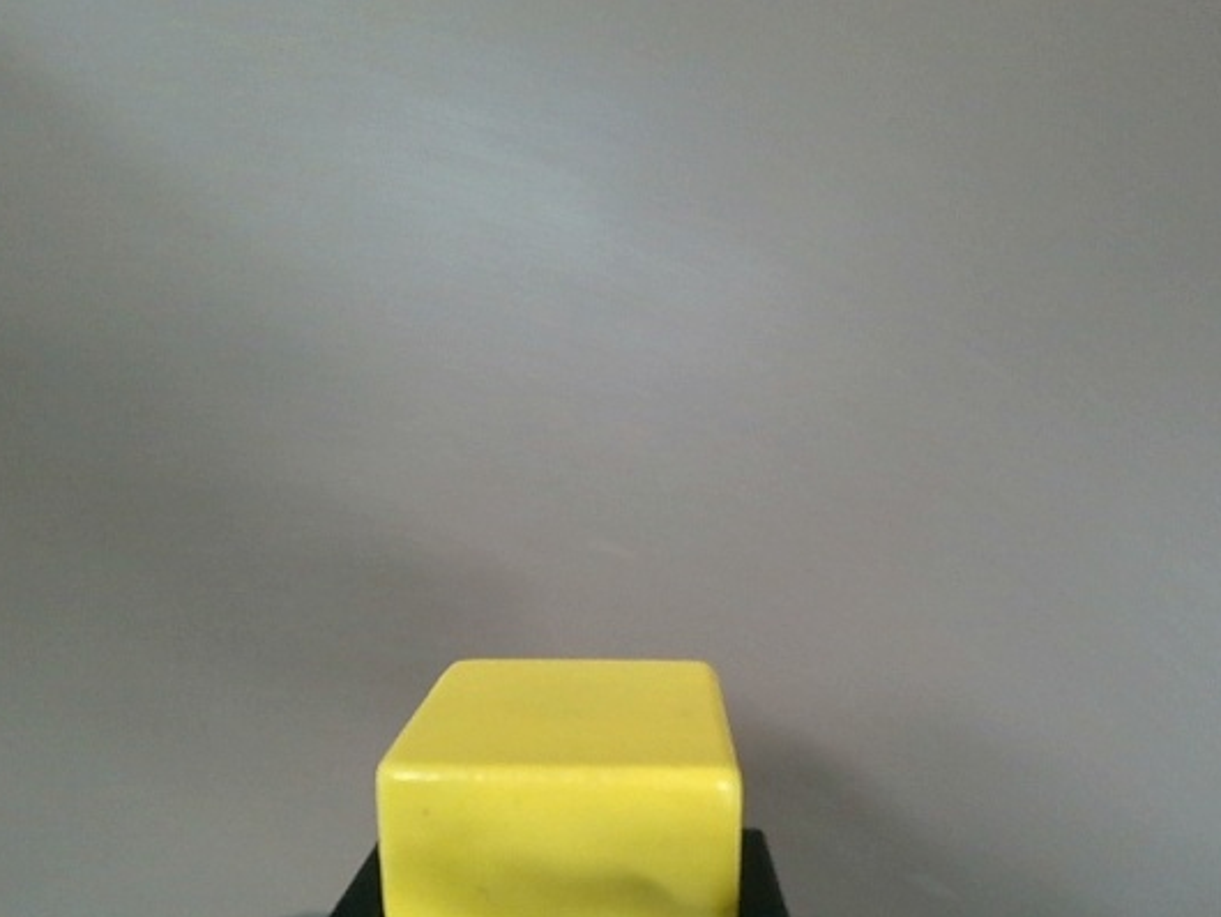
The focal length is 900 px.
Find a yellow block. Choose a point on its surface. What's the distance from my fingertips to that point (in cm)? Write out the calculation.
Where the fingertips would meet: pixel (580, 878), depth ≈ 16.4 cm
Yellow block: pixel (558, 798), depth ≈ 12.1 cm
Forward = object depth − fingertip depth = 12.1 − 16.4 = -4.3 cm
Right of the fingertips ≈ 0.0 cm
Down from the fingertips ≈ -2.7 cm
Straight-line distance = √(forward² + right² + down²) = √((-4.3)² + 0.0² + (-2.7)²) = 5.1 cm
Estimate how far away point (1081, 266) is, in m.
0.24
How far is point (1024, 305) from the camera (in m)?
0.24
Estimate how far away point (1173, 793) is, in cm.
24.1
